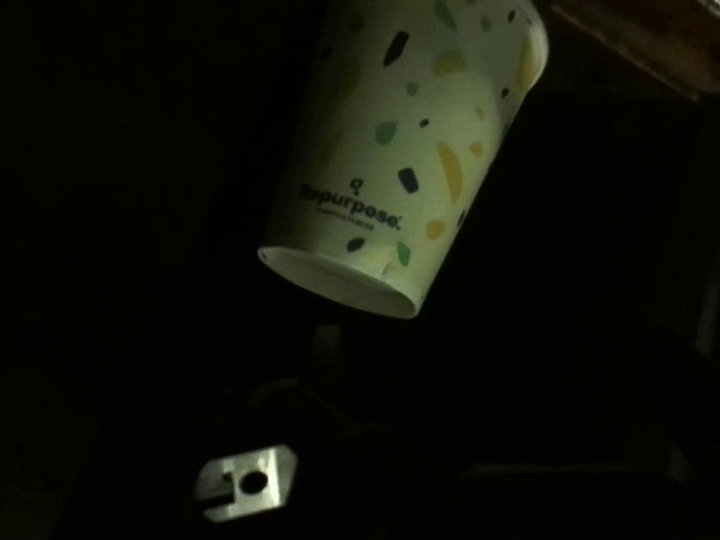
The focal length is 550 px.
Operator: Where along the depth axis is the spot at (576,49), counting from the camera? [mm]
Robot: 198 mm or so.
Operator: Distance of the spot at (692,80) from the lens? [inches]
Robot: Somewhere near 7.7 in.
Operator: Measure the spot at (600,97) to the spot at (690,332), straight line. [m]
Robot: Best guess: 0.098 m.
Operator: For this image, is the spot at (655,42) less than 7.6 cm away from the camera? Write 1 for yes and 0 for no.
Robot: 0
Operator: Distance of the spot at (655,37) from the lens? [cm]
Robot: Close to 18.5 cm.
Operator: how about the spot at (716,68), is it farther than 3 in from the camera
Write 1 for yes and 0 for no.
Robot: 1
